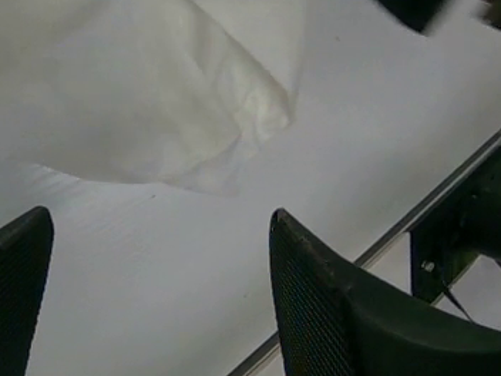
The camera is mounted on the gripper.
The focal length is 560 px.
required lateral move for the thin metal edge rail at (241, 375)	right
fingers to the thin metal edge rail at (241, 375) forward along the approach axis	5 centimeters
